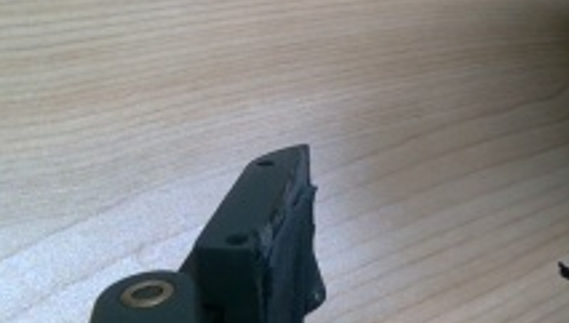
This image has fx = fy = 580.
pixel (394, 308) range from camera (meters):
0.159
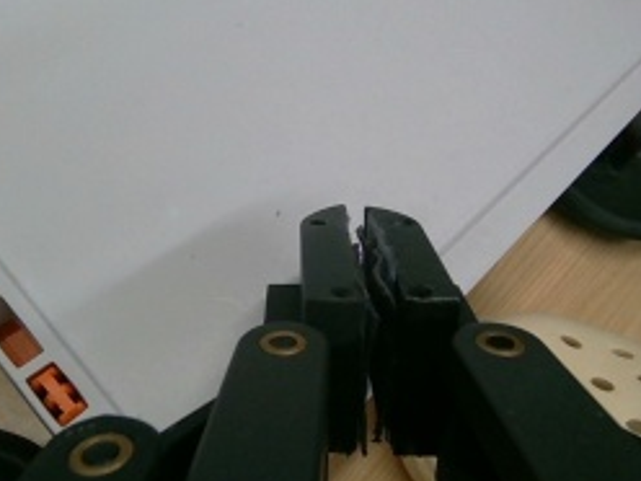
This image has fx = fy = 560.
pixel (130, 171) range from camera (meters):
0.097
